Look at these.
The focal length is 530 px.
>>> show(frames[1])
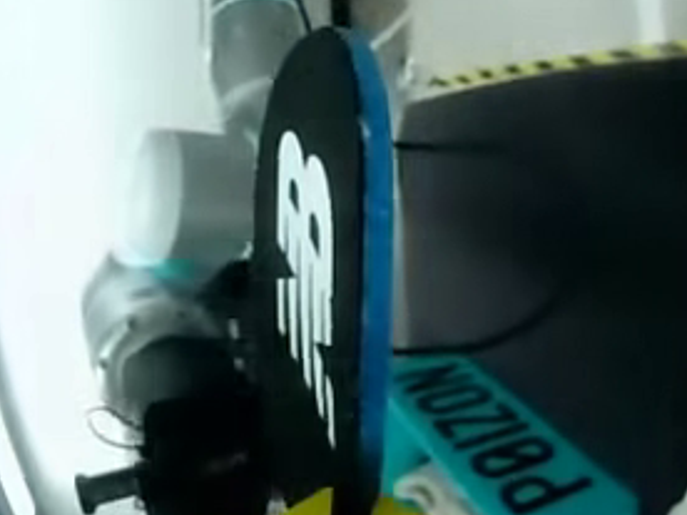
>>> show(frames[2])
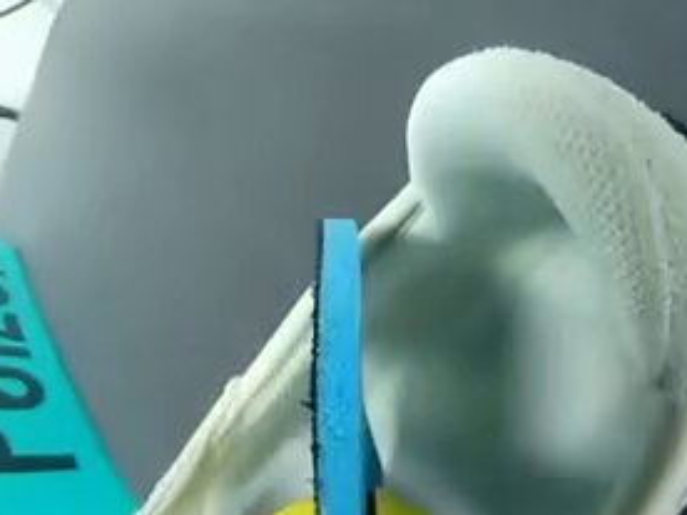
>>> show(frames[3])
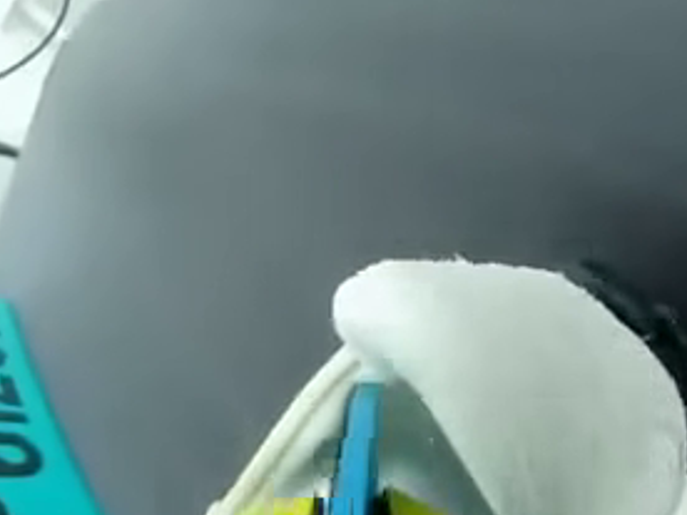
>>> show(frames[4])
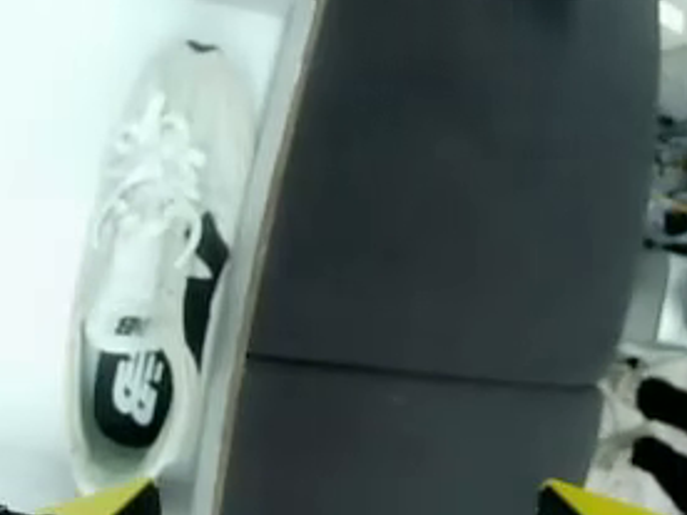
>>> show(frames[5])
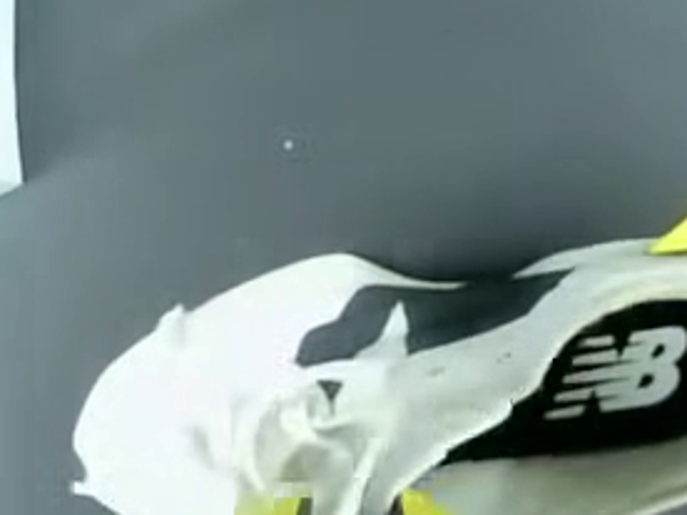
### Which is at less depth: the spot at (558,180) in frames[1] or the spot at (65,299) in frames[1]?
The spot at (558,180) in frames[1].

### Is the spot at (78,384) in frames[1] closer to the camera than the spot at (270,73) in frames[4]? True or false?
False.

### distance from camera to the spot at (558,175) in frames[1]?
Approx. 53 centimeters.

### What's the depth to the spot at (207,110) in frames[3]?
Approx. 32 centimeters.

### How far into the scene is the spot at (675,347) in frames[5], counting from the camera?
Approx. 17 centimeters.

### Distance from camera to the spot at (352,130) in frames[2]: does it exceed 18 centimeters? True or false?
True.

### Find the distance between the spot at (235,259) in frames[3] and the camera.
Approx. 26 centimeters.

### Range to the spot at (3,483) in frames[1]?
Approx. 254 centimeters.

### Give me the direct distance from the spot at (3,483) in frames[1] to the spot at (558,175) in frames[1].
Approx. 342 centimeters.

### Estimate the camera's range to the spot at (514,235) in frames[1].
Approx. 62 centimeters.

